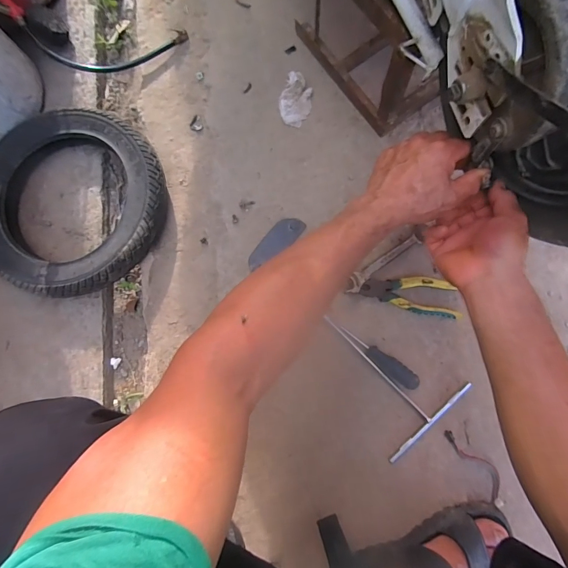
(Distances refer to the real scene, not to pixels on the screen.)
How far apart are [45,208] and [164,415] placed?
666 millimetres

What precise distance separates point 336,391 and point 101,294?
48.8 cm

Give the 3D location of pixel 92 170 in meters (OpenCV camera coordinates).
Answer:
(-0.396, -0.235, 0.684)

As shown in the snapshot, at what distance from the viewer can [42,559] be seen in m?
0.146

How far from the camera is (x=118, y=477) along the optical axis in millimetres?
179

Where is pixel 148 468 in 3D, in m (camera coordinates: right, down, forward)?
(-0.074, 0.101, 0.181)

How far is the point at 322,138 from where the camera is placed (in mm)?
640

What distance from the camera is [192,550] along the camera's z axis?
16.6 centimetres

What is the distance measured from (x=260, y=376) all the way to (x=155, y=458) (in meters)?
0.105

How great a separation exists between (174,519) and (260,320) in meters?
0.143

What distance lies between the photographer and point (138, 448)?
7.62 inches

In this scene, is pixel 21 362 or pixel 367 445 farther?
pixel 21 362

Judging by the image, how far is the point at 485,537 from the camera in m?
0.504

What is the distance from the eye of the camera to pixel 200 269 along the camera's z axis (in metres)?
0.641

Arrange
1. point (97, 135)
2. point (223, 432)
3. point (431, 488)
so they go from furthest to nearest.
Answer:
point (97, 135) → point (431, 488) → point (223, 432)

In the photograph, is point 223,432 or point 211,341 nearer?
point 223,432

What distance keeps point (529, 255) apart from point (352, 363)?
0.377 metres

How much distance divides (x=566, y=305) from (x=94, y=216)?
2.931ft

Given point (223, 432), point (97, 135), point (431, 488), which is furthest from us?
point (97, 135)

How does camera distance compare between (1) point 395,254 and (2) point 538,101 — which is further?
(1) point 395,254

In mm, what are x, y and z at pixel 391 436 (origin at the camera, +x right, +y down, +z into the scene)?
(183, 261, 565)

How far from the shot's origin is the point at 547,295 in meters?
0.575

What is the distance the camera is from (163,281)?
64.1cm
